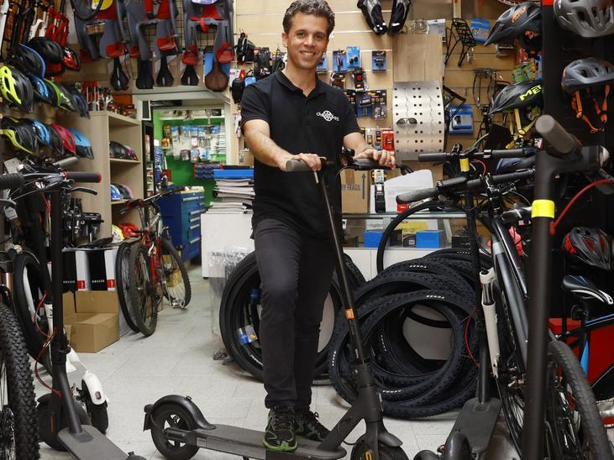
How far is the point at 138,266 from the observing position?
17.4ft

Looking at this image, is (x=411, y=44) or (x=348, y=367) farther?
(x=411, y=44)

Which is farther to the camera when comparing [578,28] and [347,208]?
[347,208]

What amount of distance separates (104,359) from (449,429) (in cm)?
238

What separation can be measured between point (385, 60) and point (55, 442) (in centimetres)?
455

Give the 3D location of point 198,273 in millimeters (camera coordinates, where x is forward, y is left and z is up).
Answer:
(8727, 1372, -547)

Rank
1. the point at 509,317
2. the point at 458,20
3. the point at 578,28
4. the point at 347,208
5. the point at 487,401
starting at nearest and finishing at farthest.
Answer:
the point at 509,317, the point at 487,401, the point at 578,28, the point at 347,208, the point at 458,20

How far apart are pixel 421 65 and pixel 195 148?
507 centimetres

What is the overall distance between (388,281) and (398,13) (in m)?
3.48

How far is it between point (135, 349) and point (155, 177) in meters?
4.26

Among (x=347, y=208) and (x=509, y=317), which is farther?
(x=347, y=208)

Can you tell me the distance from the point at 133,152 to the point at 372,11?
2800mm

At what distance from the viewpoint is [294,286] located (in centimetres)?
247

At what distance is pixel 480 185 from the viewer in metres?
2.30

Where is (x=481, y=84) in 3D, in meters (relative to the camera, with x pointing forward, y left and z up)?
(7.91, -1.99, 1.66)

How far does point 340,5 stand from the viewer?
21.6 ft

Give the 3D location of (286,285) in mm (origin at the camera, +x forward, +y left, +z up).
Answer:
(2442, 75, -197)

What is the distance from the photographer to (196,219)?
9.34m

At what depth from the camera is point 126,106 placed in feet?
24.8

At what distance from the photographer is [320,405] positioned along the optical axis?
11.6 ft

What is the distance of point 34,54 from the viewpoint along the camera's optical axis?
5.61m

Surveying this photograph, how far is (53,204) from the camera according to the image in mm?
2505

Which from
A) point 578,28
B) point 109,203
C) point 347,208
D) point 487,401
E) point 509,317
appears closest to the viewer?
point 509,317
